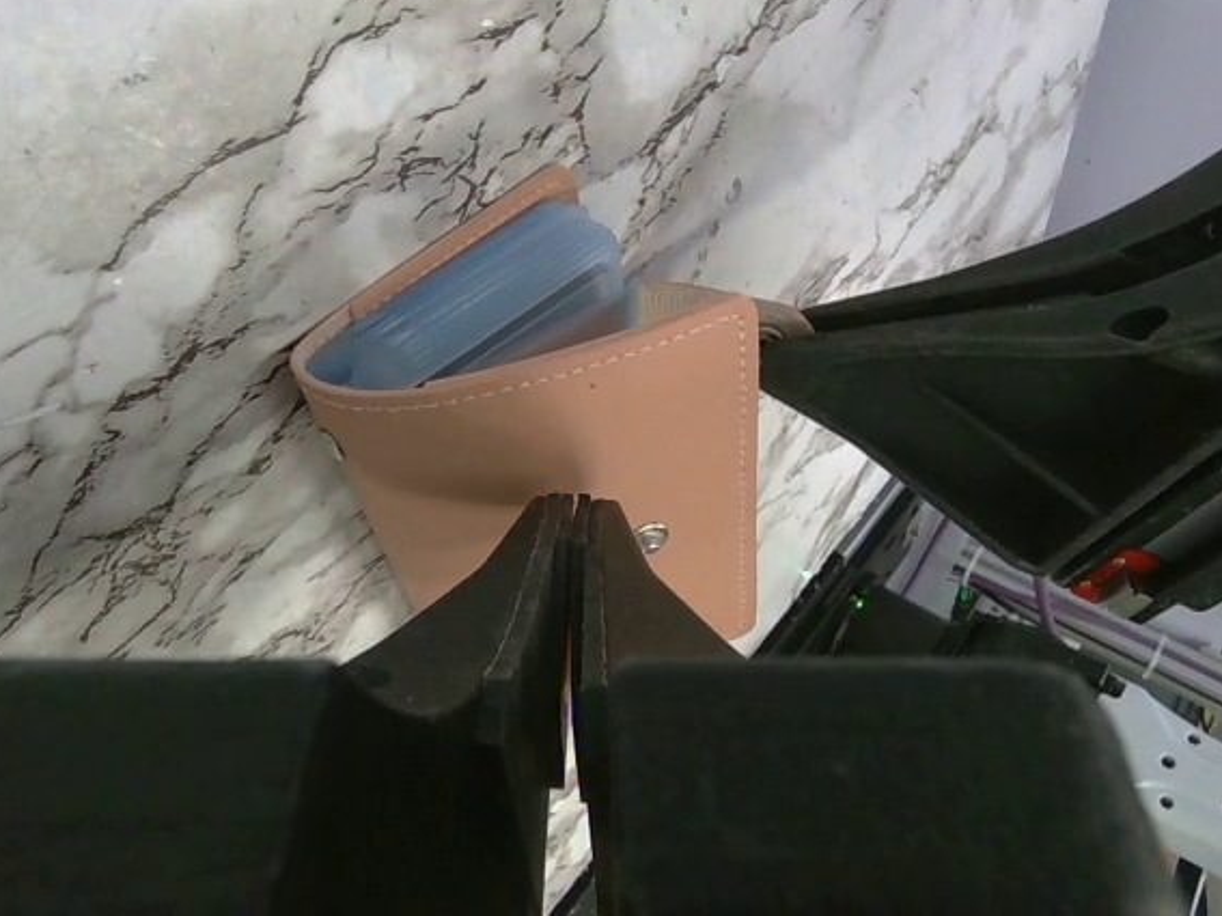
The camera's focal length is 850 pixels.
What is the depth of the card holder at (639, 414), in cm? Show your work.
Physical size ~ 7.9 cm
Edge pixels: (306, 396), (756, 403)
Size in pixels = sqrt((756 - 306)**2 + (403 - 396)**2) = 450 px
Depth = focal length * physical size / size in pixels = 850 * 7.9 / 450 = 14.9 cm
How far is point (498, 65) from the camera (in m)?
0.16
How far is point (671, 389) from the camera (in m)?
0.15
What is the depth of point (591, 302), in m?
0.16
